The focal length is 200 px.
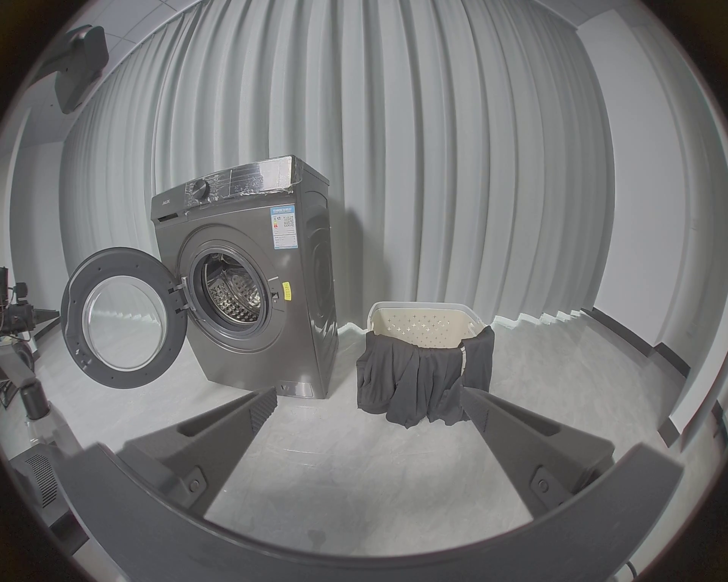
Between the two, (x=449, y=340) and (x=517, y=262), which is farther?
(x=517, y=262)

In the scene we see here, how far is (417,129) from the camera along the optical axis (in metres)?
0.784

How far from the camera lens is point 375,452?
52.3 cm

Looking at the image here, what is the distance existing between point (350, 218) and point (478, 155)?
0.772m

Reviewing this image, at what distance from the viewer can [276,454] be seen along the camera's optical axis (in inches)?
19.62

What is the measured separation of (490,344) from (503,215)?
84.7 cm

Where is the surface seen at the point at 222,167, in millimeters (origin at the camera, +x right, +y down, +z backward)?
(-785, -688, -838)

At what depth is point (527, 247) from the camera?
3.302ft

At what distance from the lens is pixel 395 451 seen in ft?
1.713

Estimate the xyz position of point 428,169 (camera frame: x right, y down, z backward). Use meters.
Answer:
(0.336, -0.638, -0.906)

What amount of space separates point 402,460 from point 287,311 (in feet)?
1.933

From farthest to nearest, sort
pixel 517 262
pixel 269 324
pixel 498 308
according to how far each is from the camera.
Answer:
pixel 498 308, pixel 517 262, pixel 269 324

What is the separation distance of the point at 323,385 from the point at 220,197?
69.8cm

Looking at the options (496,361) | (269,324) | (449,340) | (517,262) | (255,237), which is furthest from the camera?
(517,262)

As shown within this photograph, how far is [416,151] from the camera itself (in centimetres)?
82.7

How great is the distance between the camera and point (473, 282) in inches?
42.92

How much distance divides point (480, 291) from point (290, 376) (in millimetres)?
1160

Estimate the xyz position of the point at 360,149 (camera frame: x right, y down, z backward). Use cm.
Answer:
(-1.6, -69.4, -83.9)

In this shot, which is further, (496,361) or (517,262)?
(517,262)

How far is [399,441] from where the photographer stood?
1.823 feet

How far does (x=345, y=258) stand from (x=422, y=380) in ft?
2.516

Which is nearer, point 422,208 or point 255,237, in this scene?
point 255,237

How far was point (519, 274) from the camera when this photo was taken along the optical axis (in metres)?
1.082
